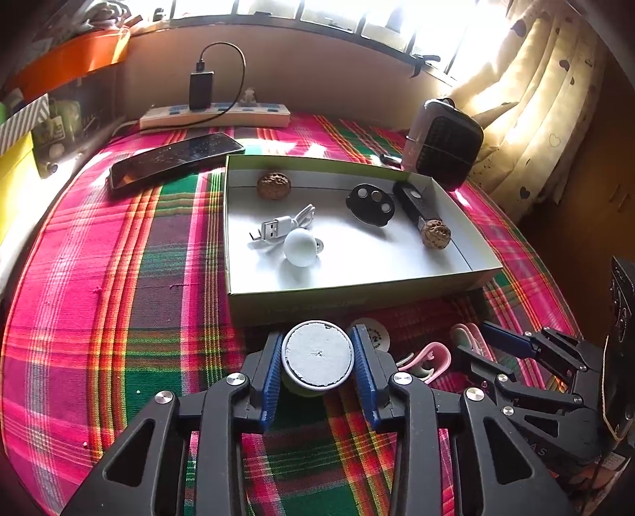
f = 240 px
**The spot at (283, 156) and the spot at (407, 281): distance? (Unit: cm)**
Around 15.5 cm.

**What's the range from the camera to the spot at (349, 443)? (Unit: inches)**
Depth: 4.3 in.

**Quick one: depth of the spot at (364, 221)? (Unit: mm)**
Somewhere near 222 mm.

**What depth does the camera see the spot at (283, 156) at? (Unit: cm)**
I'd say 20.7 cm.

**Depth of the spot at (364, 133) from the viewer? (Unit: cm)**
About 44.8 cm from the camera.

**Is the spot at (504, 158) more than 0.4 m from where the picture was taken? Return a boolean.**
true

